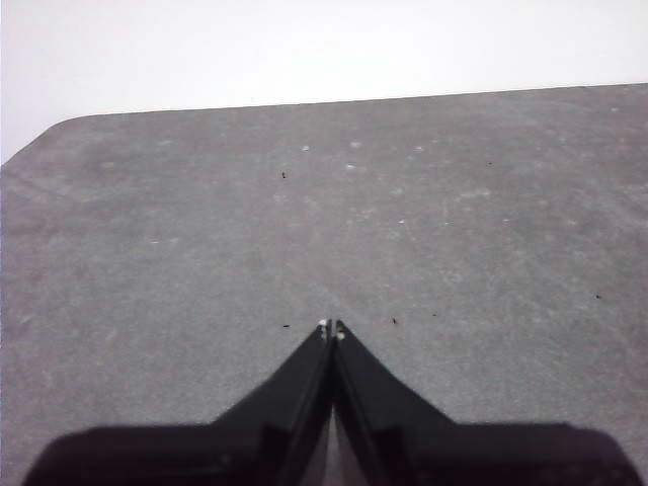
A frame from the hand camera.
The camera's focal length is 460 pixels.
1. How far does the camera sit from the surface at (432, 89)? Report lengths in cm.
76.6 cm
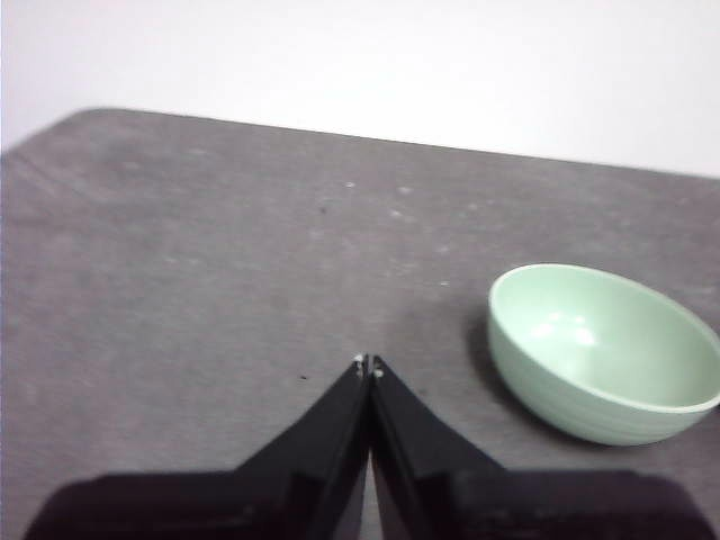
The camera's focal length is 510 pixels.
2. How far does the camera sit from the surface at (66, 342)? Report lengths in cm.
31.1 cm
